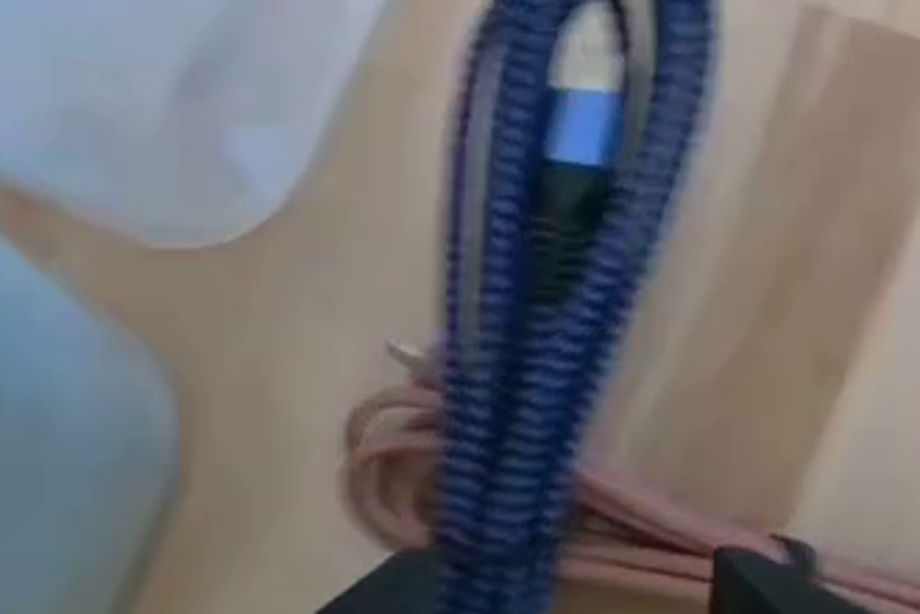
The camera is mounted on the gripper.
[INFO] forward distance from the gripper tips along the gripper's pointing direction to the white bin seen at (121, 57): 8.4 cm.
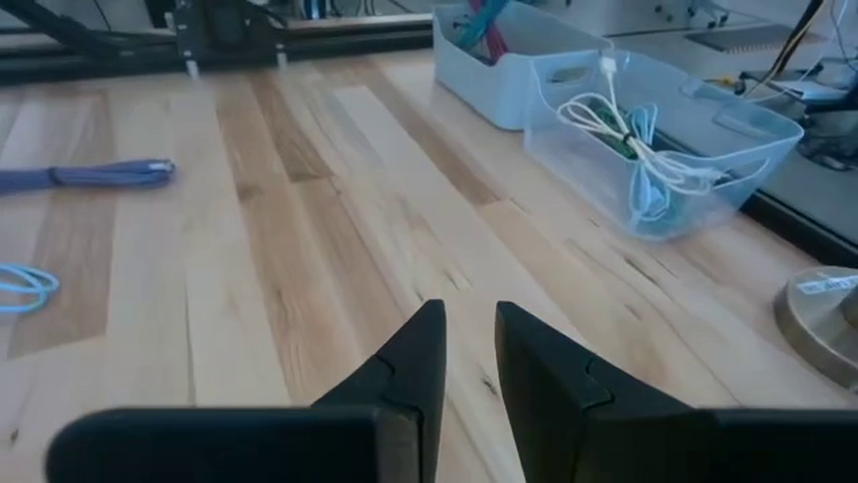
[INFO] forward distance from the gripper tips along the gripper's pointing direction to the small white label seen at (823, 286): 17.5 cm.
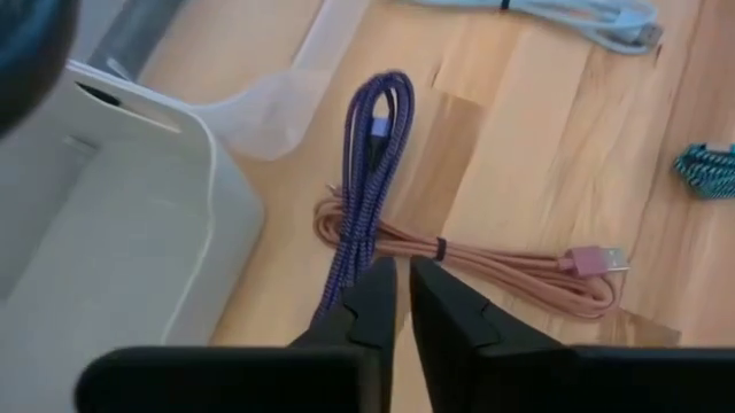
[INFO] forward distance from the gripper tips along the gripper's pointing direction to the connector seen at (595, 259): 8.2 cm.
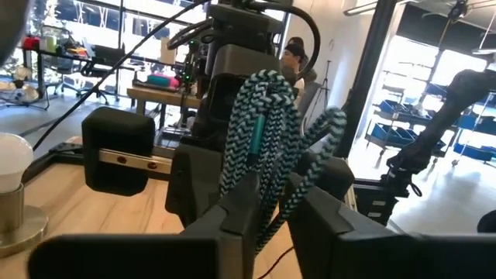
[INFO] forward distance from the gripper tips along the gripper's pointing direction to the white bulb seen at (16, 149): 20.0 cm.
